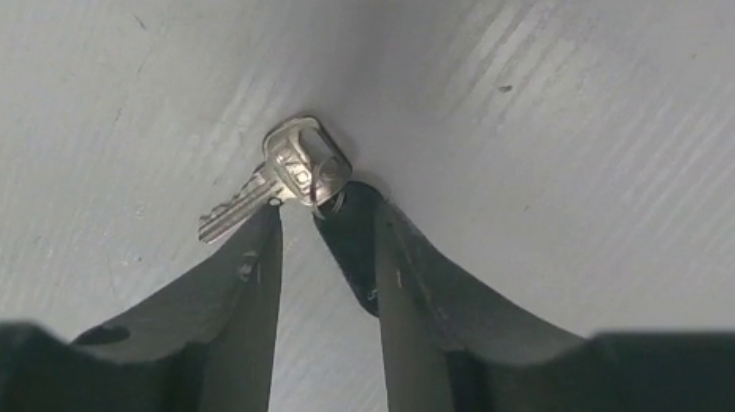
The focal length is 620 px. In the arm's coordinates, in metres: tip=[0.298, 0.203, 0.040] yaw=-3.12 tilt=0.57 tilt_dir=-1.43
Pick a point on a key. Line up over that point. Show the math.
Key: at (304, 168)
Going straight down, the gripper lands at: (334, 179)
Error right in the picture: about -0.009 m
Error up in the picture: about 0.003 m
Picture right, in the arm's axes = (cos(yaw), sin(yaw)) = (cos(-3.12), sin(-3.12)) = (-1.000, -0.022)
Picture up, in the arm's axes = (-sin(yaw), cos(yaw)) = (0.022, -1.000)
Move = error right * picture right + error up * picture up = -0.009 * (-1.000, -0.022) + 0.003 * (0.022, -1.000) = (0.009, -0.003) m
Goal = tip + move = (0.298, 0.203) + (0.009, -0.003) = (0.307, 0.200) m
Length of the move = sqrt(0.009^2 + (-0.003)^2) = 0.009 m
Lined up before moving (within 0.02 m)? 0.009 < 0.02, so yes
